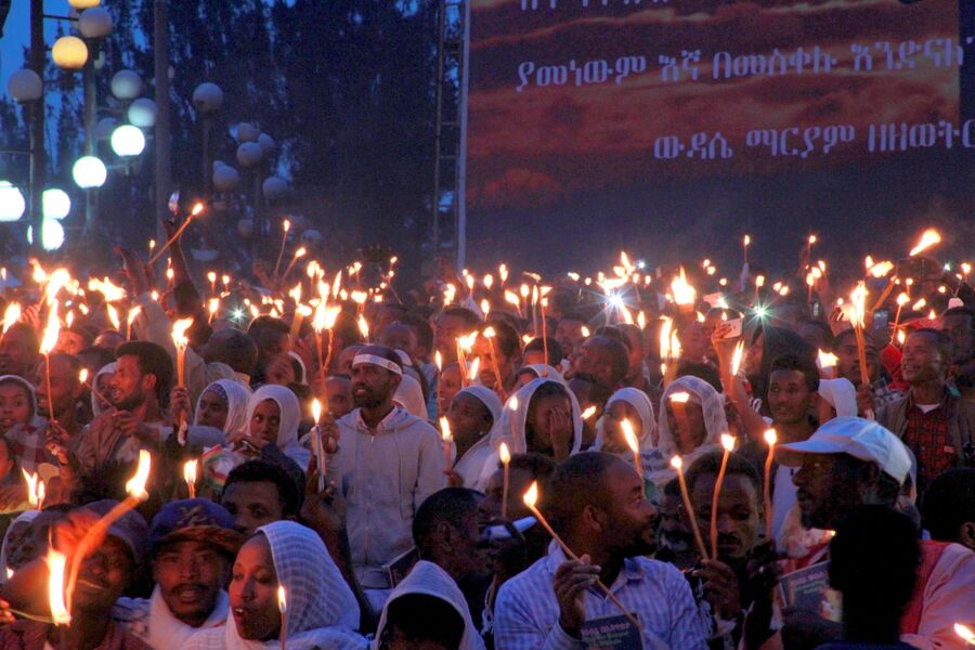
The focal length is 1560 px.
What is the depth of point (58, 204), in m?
14.828
